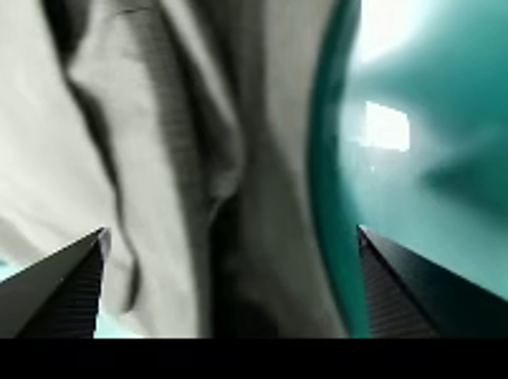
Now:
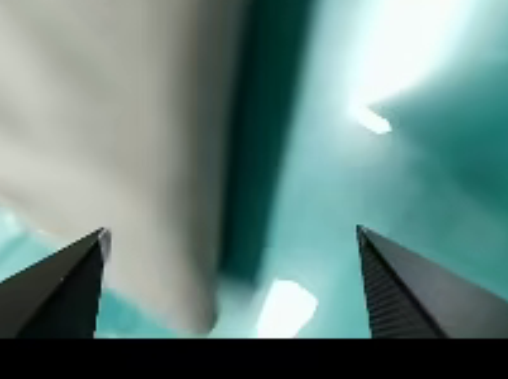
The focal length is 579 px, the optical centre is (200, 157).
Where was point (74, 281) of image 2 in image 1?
on the gripper
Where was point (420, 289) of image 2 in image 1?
on the gripper
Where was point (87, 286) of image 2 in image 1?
on the gripper
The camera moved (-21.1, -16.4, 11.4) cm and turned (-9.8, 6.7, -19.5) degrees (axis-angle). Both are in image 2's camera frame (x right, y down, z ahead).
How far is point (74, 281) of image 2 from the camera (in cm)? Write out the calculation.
Match in image 1: it moves with the camera, so can't triangulate
Depth by eye ≈ 14.1 cm
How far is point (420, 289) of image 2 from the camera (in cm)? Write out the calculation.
Match in image 1: it moves with the camera, so can't triangulate
Depth by eye ≈ 13.3 cm
